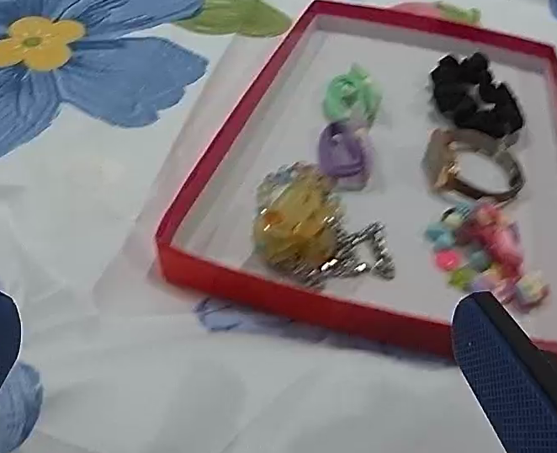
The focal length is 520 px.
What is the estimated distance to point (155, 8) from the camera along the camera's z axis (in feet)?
1.300

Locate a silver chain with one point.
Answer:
(348, 263)

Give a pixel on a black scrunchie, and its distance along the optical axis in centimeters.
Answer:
(474, 94), 34.3 centimeters

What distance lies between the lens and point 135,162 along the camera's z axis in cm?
28.9

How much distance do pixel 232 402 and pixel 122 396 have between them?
0.121 ft

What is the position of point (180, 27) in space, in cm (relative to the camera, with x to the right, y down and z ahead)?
(-7.7, -15.6, 38.1)

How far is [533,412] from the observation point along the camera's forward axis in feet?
0.260

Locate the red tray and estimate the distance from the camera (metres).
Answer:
(378, 327), 0.214 metres

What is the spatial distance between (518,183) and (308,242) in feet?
0.468

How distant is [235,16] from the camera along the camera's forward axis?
0.407 m

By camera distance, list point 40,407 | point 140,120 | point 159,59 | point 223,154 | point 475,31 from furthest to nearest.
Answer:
point 475,31
point 159,59
point 140,120
point 223,154
point 40,407

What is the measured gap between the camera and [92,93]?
1.051 feet

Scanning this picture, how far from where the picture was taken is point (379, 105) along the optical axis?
0.339 m

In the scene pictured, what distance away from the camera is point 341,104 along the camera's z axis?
13.39 inches

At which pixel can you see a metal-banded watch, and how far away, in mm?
(471, 167), 307 mm

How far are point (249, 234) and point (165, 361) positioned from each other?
100 mm

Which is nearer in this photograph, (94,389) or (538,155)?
(94,389)

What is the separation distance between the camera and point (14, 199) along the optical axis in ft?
0.834

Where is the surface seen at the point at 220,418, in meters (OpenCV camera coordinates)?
(-0.018, 0.064, 0.164)

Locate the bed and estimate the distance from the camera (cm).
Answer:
(260, 436), 16.2 cm

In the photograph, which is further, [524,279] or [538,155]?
[538,155]

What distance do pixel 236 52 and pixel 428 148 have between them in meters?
0.166
